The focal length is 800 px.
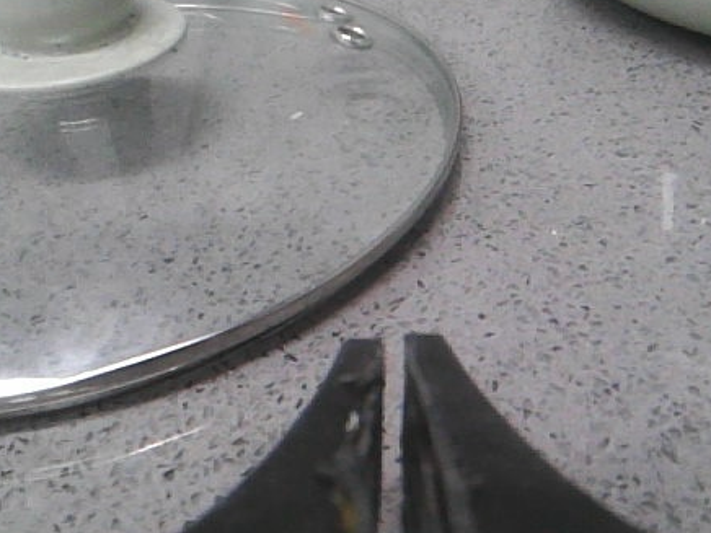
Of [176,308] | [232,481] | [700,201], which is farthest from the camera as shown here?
[700,201]

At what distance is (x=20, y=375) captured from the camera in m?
0.19

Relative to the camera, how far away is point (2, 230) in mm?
230

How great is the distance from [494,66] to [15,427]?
7.96 inches

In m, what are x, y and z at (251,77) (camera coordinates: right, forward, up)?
(-0.039, 0.299, 0.071)

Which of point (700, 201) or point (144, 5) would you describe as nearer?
point (700, 201)

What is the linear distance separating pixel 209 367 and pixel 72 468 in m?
0.03

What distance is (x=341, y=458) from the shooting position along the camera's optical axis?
80mm

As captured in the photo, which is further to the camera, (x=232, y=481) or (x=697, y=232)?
(x=697, y=232)

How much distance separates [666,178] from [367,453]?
17.7cm

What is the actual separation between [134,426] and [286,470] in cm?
10.5

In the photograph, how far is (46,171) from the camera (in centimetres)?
25.4

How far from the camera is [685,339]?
181 millimetres

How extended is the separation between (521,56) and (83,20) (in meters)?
0.16

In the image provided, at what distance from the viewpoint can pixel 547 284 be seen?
19.8 centimetres

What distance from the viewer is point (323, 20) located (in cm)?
33.9

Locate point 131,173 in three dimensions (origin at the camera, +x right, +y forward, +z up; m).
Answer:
(-0.069, 0.250, 0.029)

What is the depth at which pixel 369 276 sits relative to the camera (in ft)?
0.67

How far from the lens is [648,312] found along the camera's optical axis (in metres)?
0.19

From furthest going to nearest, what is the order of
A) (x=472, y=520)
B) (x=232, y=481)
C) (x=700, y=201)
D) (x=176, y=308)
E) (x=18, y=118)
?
(x=18, y=118) > (x=700, y=201) > (x=176, y=308) > (x=232, y=481) > (x=472, y=520)

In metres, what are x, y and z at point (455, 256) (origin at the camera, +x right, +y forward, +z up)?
(0.026, 0.209, 0.003)

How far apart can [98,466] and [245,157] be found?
4.57 inches

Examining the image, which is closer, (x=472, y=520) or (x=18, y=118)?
(x=472, y=520)
